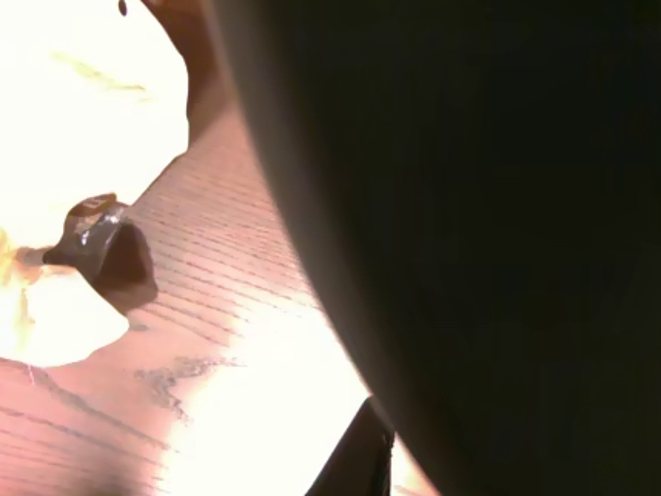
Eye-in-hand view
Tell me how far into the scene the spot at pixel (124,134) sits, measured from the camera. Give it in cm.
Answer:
Roughly 25.0 centimetres.
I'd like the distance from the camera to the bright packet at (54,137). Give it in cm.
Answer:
25.2 centimetres.
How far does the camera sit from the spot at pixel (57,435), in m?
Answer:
0.334 metres.
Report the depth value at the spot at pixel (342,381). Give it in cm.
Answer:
I'd estimate 32.2 centimetres.
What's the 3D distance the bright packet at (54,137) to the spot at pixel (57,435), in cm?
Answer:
Estimated: 19.1 centimetres.
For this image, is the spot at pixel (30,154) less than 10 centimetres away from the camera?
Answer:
No
